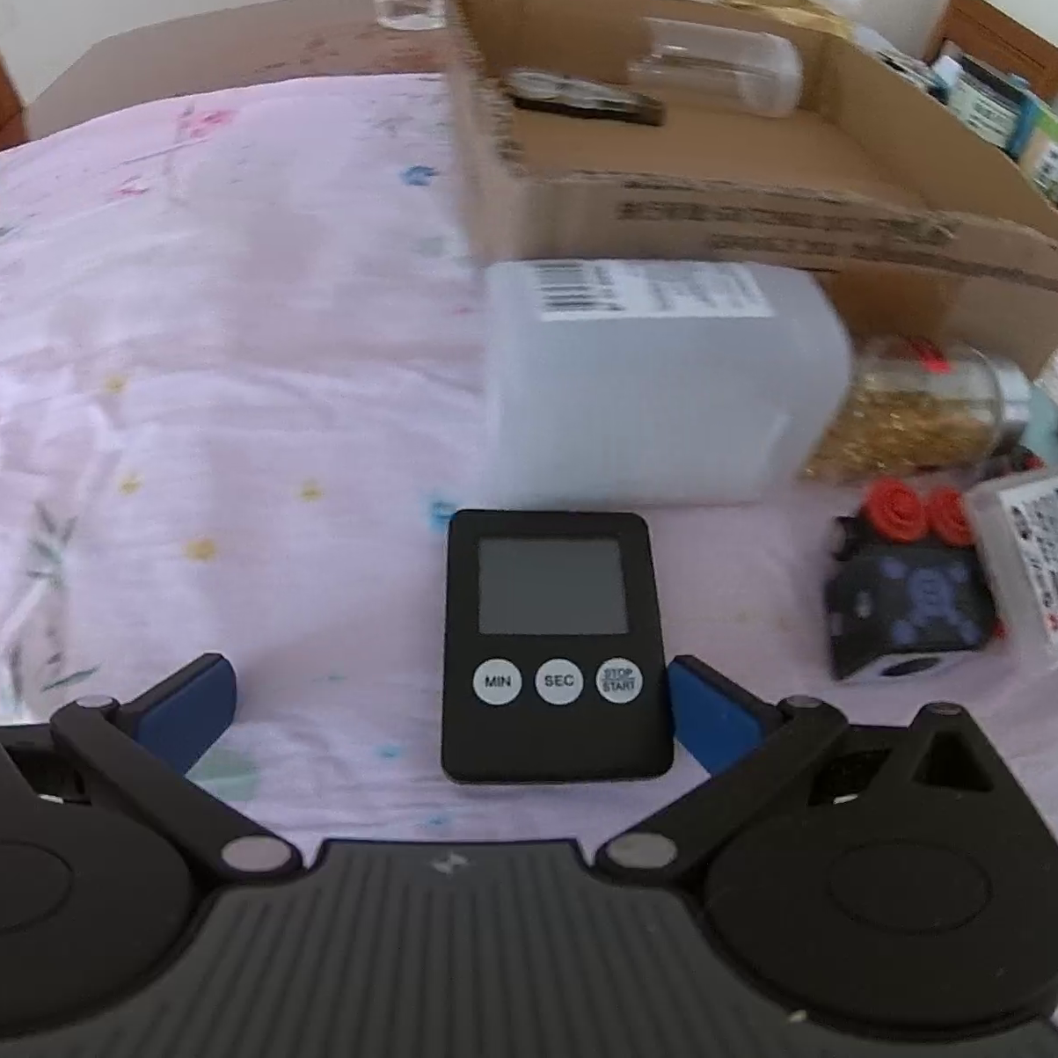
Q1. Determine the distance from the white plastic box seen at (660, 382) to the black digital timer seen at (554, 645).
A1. That's roughly 6.3 centimeters.

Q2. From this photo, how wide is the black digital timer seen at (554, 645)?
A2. Approximately 5.1 centimeters.

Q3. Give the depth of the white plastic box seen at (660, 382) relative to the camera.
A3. About 13.1 centimeters from the camera.

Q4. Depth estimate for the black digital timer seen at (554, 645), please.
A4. Looks like 14.5 centimeters.

